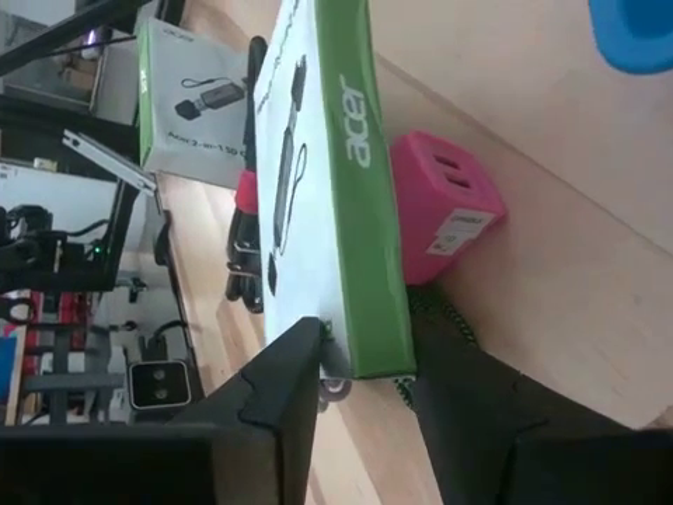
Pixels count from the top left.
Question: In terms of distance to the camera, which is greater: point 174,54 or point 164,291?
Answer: point 164,291

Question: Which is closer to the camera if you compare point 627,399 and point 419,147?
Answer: point 627,399

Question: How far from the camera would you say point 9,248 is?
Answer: 55.7 centimeters

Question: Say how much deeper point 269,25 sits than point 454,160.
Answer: 17.7 centimeters

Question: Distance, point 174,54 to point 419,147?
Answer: 18.1 centimeters

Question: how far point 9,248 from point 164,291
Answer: 24.5 centimeters

